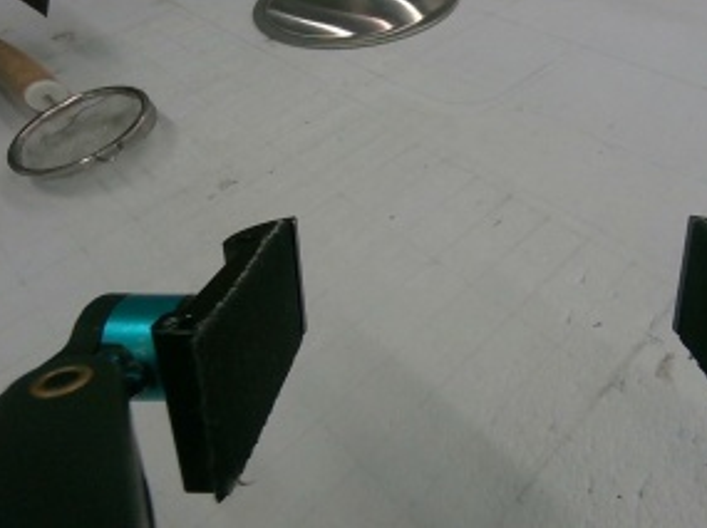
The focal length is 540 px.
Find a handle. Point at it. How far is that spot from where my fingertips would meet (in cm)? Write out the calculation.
Where the fingertips would meet: at (476, 261), depth ≈ 11.2 cm
Handle: at (23, 78), depth ≈ 29.4 cm
Forward = object depth - fingertip depth = 29.4 - 11.2 = 18.2 cm
Right of the fingertips ≈ -23.4 cm
Down from the fingertips ≈ -9.0 cm
Distance = √(forward² + right² + down²) = √(18.2² + (-23.4)² + (-9.0)²) = 31.0 cm
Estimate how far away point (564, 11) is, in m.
0.358
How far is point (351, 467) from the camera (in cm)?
15.7
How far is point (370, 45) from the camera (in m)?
0.339
